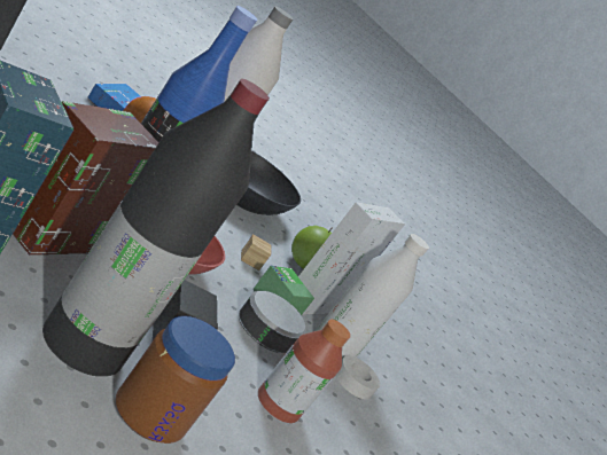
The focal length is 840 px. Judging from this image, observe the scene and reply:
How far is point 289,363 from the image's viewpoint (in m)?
0.913

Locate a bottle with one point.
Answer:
(376, 293)

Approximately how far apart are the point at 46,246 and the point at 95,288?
17.2 cm

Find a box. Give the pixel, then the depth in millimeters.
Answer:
(348, 253), 1133 millimeters

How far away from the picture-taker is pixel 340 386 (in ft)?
3.517

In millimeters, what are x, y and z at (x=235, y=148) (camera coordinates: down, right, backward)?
(-68, -58, -721)

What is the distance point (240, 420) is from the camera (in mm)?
883

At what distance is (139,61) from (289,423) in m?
0.948

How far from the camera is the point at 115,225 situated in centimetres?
75.3

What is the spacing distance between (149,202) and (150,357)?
141mm

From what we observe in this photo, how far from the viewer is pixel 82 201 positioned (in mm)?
892

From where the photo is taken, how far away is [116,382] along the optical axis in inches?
31.93

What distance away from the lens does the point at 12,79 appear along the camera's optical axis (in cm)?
81.4

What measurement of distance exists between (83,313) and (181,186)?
0.528 feet

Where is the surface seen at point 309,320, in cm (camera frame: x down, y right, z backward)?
(13.1, 0.8, -117.4)

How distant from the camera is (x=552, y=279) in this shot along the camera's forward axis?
2280 mm
